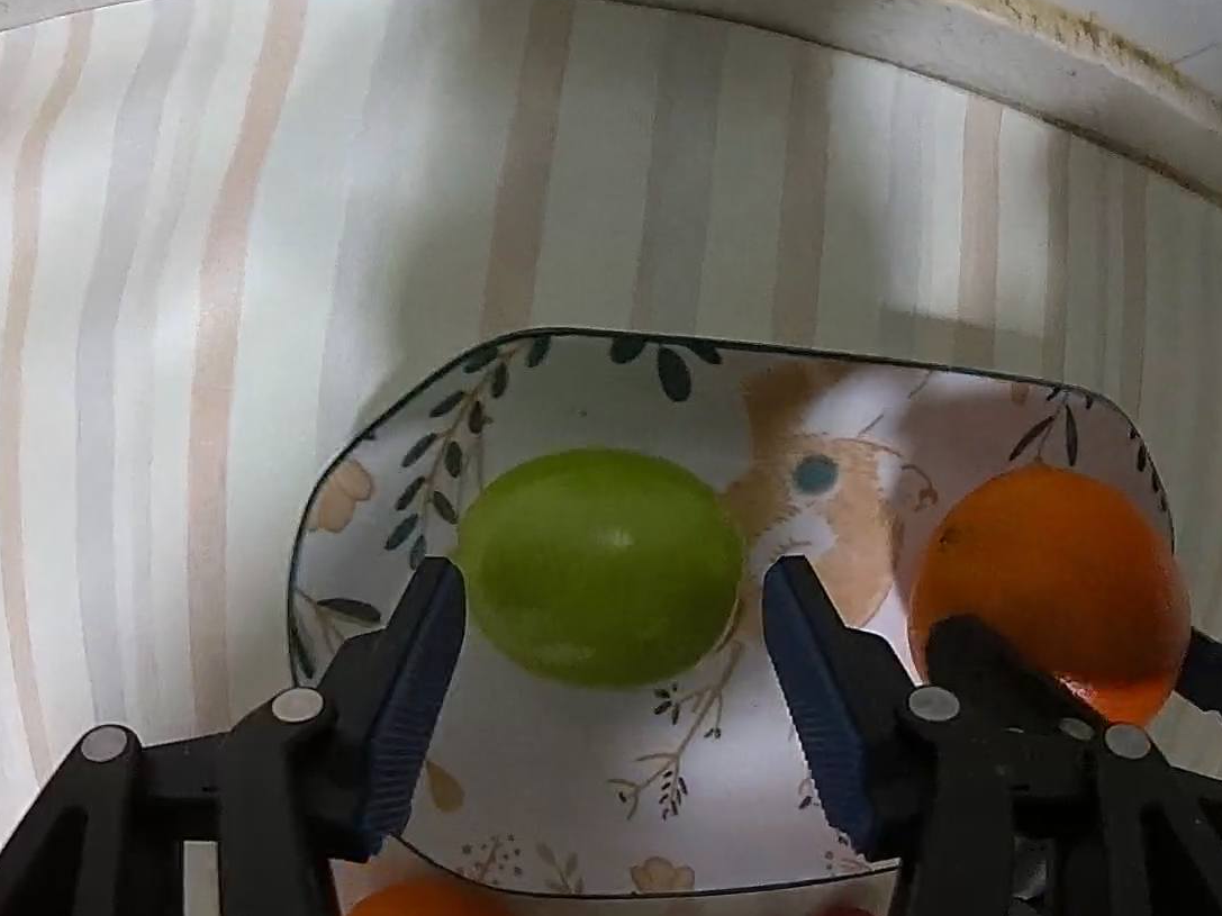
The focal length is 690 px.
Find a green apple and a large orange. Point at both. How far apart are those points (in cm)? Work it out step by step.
Green apple: at (602, 563), depth ≈ 13.2 cm
Large orange: at (1044, 553), depth ≈ 14.0 cm
Offset across the image ≈ 10.7 cm
Depth offset = 14.0 - 13.2 = 0.8 cm
Total distance = sqrt(offset across the image^2 + depth offset^2) = sqrt(10.7^2 + 0.8^2) = 10.7 cm
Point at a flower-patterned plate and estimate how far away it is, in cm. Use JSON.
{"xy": [839, 462], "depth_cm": 18.2}
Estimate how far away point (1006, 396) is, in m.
0.172
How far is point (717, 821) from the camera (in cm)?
17.8
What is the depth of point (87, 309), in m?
0.167
